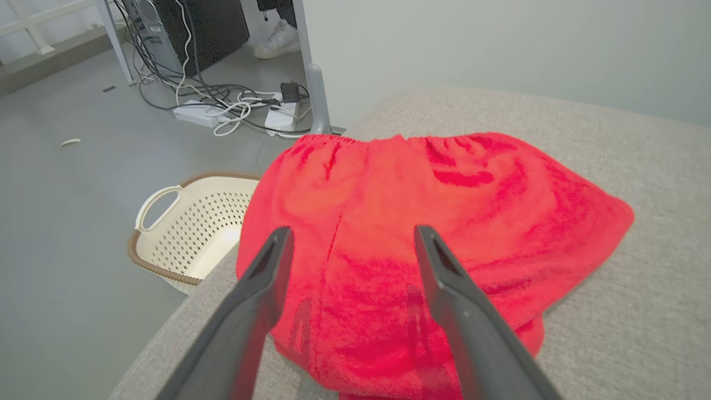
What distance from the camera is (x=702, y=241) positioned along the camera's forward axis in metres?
0.17

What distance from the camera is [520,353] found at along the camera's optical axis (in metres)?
0.06

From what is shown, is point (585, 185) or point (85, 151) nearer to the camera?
point (585, 185)

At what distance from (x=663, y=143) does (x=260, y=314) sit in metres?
0.34

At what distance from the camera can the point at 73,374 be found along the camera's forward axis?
0.50 metres

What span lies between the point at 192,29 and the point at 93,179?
719mm

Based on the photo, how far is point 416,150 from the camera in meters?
0.20

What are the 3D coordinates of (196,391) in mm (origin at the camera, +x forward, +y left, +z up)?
(58, 30, -36)

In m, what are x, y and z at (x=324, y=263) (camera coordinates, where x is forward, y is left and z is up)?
(0.138, 0.014, -0.028)

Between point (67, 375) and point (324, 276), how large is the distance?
646 mm

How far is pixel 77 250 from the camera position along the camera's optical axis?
28.25 inches

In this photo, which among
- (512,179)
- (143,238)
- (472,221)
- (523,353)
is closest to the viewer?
(523,353)

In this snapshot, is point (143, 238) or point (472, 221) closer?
point (472, 221)

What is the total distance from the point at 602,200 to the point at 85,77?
1957 mm

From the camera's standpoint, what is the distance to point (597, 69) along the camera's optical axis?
0.47 meters

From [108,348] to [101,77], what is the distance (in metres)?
1.41

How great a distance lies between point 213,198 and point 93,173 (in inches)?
23.10

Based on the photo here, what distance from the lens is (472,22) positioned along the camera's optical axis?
0.52m

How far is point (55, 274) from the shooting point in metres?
0.67

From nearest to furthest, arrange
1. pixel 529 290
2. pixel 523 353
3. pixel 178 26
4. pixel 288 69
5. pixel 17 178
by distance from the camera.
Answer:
pixel 523 353 < pixel 529 290 < pixel 17 178 < pixel 178 26 < pixel 288 69

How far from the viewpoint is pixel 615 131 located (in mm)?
264

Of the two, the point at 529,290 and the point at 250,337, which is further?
the point at 529,290

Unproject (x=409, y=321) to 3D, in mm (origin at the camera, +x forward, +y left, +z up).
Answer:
(124, -21, -49)
